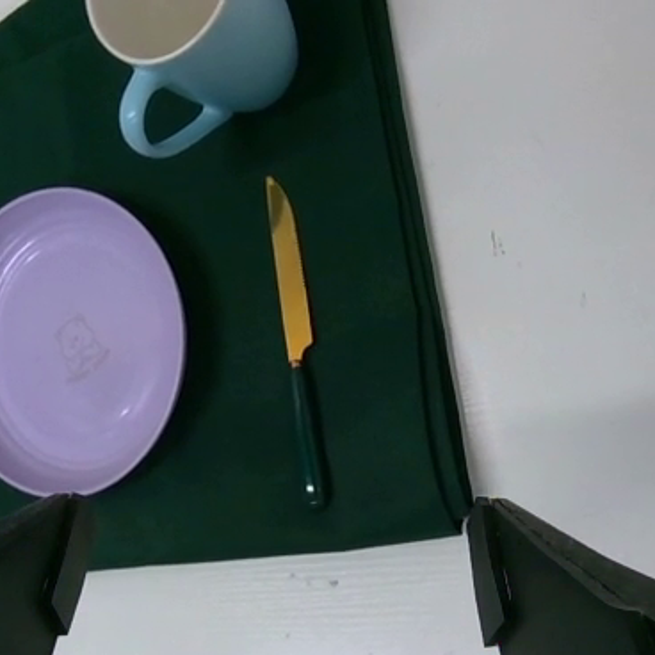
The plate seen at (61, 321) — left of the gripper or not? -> Yes
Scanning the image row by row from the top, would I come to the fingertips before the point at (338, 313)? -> No
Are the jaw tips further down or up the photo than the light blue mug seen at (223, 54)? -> Down
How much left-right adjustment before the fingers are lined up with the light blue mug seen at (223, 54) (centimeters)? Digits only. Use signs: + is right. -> -3.5
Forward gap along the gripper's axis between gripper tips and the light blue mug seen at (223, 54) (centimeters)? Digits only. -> 27.0
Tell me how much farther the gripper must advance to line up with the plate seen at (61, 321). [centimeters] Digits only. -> 27.5
